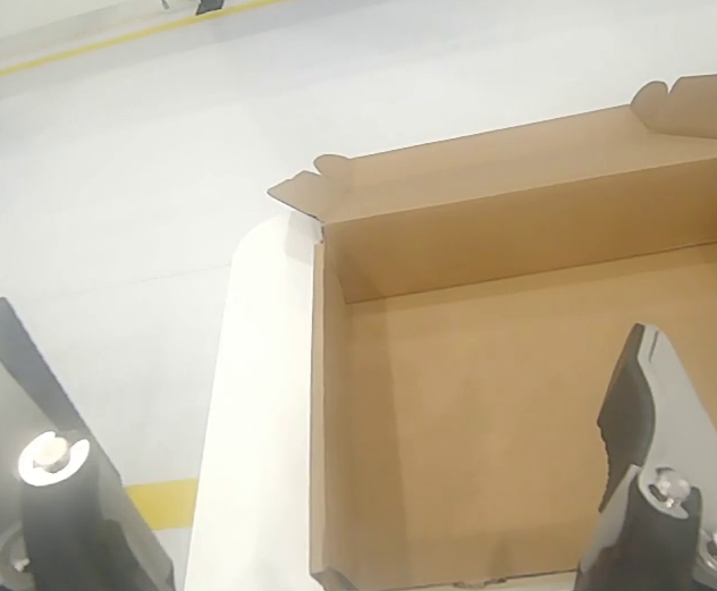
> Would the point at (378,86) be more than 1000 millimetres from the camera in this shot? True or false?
true
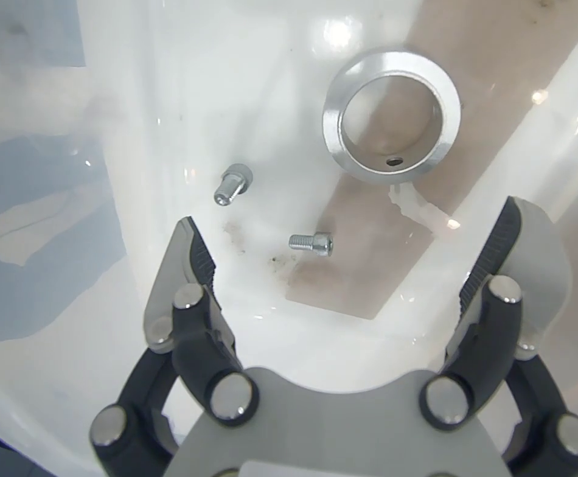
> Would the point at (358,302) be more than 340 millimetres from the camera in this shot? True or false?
false
